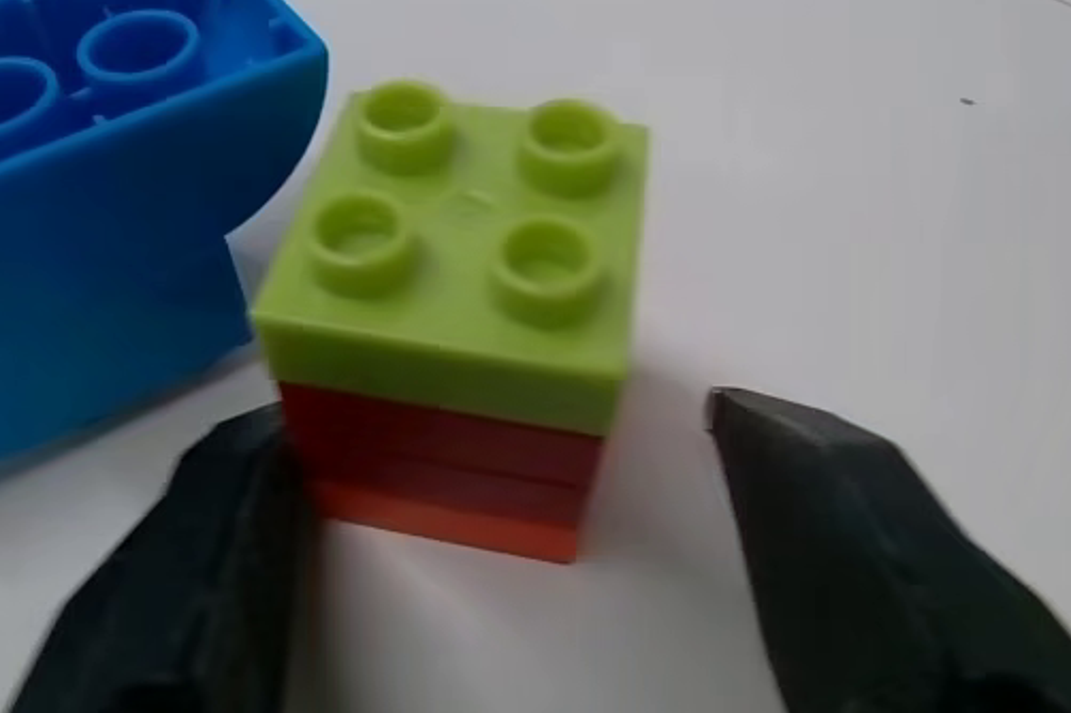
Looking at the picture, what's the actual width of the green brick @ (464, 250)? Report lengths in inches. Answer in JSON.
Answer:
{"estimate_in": 1.2}
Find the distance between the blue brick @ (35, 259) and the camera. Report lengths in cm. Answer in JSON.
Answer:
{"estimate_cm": 8.4}
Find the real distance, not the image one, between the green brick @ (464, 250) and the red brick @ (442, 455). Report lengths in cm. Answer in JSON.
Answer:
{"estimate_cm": 2.1}
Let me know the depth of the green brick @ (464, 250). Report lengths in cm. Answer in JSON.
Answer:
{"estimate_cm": 7.7}
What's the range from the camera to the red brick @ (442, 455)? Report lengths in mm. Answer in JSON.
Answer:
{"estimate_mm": 83}
